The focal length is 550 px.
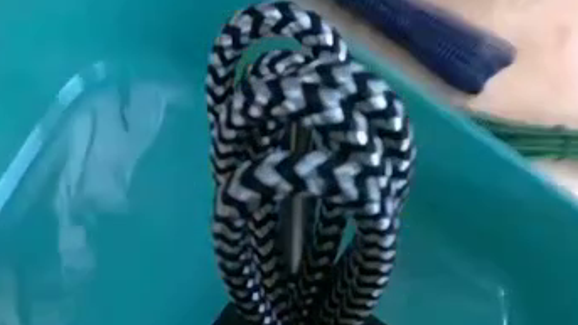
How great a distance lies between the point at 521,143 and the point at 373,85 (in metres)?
0.23

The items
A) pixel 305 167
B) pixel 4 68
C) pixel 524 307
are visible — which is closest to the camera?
pixel 305 167

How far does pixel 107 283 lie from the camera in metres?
0.21

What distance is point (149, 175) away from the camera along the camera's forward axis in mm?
219

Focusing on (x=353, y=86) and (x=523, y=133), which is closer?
(x=353, y=86)

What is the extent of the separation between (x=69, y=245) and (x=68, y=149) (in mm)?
39

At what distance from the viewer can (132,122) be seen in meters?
0.22

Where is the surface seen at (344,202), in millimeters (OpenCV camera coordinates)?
(7, 5, 67)

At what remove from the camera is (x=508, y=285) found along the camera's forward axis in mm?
258

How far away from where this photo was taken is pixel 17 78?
0.682ft

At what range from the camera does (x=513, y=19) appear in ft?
0.93

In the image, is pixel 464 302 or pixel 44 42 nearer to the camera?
pixel 44 42

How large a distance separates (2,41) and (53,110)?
3.3cm

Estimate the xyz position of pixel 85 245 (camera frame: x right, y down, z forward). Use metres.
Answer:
(-0.082, 0.033, 0.210)

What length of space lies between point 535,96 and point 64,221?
0.23 meters

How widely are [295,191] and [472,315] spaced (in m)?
0.22

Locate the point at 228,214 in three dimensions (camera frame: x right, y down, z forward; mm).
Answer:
(-8, 7, 68)

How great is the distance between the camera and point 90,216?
8.34 inches

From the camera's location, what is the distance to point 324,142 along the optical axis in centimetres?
6.8

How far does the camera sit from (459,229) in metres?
0.26

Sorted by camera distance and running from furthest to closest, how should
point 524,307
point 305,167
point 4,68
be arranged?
point 524,307 > point 4,68 > point 305,167

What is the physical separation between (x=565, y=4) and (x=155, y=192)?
0.23m
